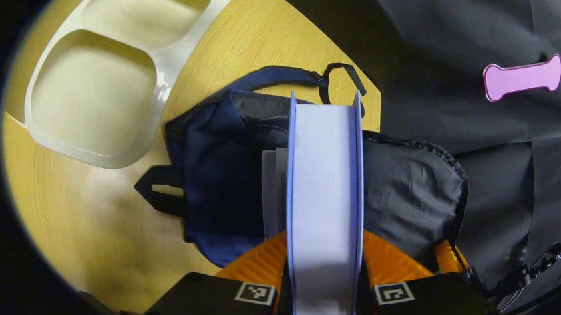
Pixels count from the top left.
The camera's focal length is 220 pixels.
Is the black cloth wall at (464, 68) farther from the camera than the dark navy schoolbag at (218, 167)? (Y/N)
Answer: Y
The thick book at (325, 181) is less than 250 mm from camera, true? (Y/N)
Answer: Y
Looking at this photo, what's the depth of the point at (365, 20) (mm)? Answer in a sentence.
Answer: The point at (365, 20) appears at a camera distance of 337 mm.
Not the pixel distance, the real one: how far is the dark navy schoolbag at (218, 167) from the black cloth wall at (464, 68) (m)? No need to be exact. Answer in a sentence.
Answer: The straight-line distance between the dark navy schoolbag at (218, 167) and the black cloth wall at (464, 68) is 0.58 m.
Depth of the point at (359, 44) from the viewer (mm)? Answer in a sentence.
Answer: Along the camera's viewing axis, the point at (359, 44) is 429 mm out.
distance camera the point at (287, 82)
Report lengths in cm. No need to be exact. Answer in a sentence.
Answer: The depth of the point at (287, 82) is 33 cm.
